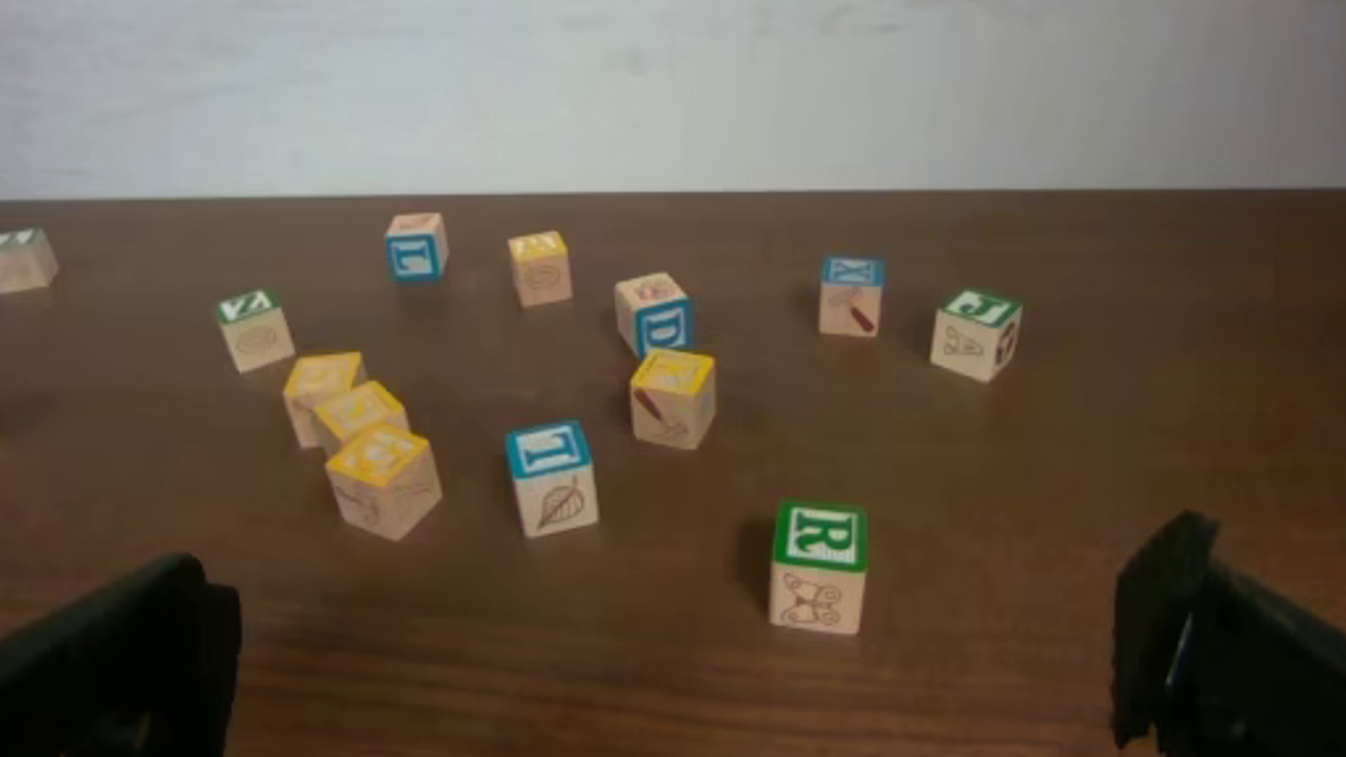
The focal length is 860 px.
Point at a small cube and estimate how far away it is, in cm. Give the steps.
Pixel: (974, 337)
Edge pixels: (963, 375), (986, 294)
Size in pixels = √((986 − 963)² + (375 − 294)²) = 84 px
Real size ≈ 4.0 cm
Distance = focal length × real size / size in pixels = 860 × 4.0 / 84 = 41.0 cm
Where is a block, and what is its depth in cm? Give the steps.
Pixel: (816, 584)
Edge pixels: (813, 628), (825, 505)
Size in pixels = √((825 − 813)² + (628 − 505)²) = 124 px
Real size ≈ 4.1 cm
Distance = focal length × real size / size in pixels = 860 × 4.1 / 124 = 28.4 cm
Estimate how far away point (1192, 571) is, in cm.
8.4
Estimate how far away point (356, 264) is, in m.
0.557
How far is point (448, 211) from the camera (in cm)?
62.5
